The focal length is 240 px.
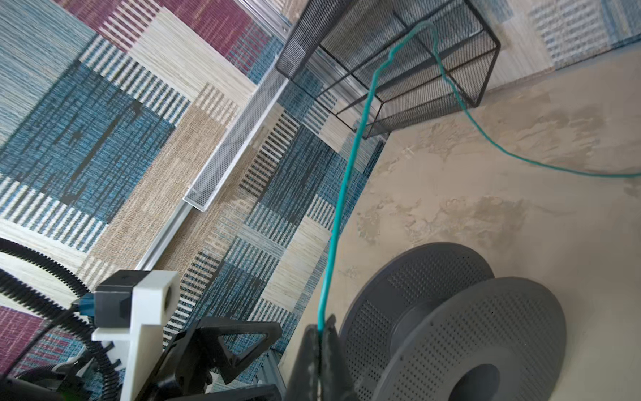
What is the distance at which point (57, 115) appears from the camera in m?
0.50

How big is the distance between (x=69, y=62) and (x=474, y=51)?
815 mm

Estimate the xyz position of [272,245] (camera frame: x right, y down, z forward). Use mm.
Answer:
(-139, 121, 702)

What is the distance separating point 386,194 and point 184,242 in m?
0.52

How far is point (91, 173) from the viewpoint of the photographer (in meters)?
0.53

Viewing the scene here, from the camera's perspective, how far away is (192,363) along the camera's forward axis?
0.21 meters

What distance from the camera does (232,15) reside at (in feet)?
2.10

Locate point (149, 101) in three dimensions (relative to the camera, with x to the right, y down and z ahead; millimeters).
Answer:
(-402, -218, 570)

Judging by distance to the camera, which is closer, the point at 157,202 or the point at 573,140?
the point at 573,140

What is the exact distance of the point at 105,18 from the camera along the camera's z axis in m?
0.53

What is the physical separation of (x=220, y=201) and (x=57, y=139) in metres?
0.34

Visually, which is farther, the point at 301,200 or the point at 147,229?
the point at 301,200

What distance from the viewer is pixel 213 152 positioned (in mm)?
631

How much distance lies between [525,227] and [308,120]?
0.57 meters

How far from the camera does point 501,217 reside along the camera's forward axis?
0.36m

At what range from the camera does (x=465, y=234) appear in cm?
39.5

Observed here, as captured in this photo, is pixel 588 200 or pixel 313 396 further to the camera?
pixel 588 200
